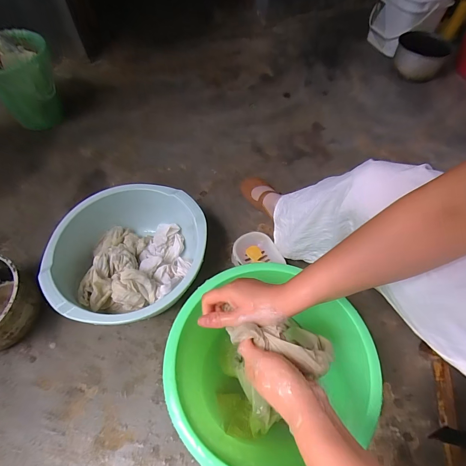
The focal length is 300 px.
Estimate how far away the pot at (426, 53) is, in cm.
123.8
